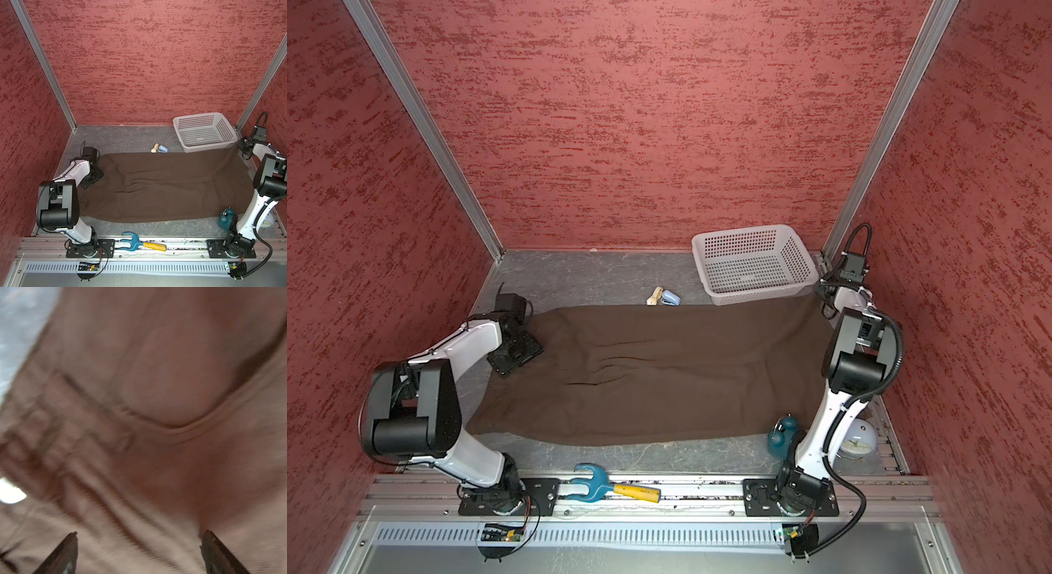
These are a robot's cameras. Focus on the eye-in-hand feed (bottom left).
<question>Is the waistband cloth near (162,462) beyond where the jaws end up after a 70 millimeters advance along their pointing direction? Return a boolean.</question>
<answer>false</answer>
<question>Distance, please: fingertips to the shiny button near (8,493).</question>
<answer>4 inches</answer>
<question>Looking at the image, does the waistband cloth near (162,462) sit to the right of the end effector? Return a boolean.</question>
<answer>true</answer>
